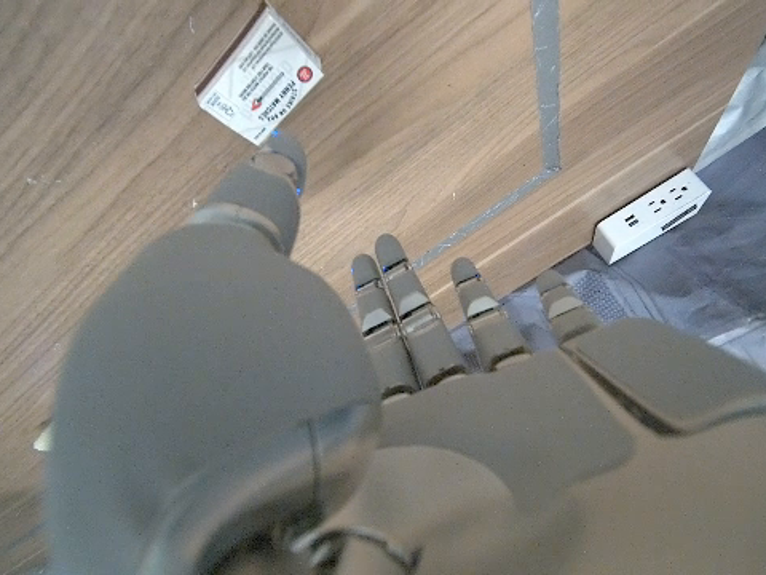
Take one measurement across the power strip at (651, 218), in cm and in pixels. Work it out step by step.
Physical size ≈ 6.1 cm
Edge pixels: (640, 198), (661, 234)
Size in pixels = √((661 - 640)² + (234 - 198)²) = 42 px
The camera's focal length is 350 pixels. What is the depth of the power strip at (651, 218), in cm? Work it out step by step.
Distance = focal length · physical size / size in pixels = 350 · 6.1 / 42 = 50.8 cm
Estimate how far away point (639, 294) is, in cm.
52.7
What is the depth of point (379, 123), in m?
0.240
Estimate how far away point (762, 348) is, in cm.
44.6
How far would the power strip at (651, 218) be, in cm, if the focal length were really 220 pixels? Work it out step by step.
Distance = focal length · physical size / size in pixels = 220 · 6.1 / 42 = 32.0 cm
